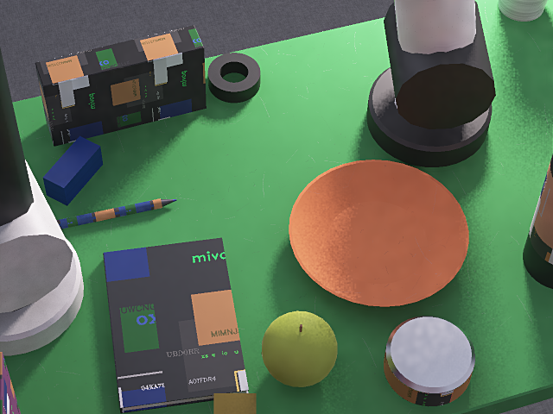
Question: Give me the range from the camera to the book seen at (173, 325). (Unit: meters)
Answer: Approx. 1.27 meters.

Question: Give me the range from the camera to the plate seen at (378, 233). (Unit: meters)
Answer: Approx. 1.35 meters.

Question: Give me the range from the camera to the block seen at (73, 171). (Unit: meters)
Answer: Approx. 1.36 meters.

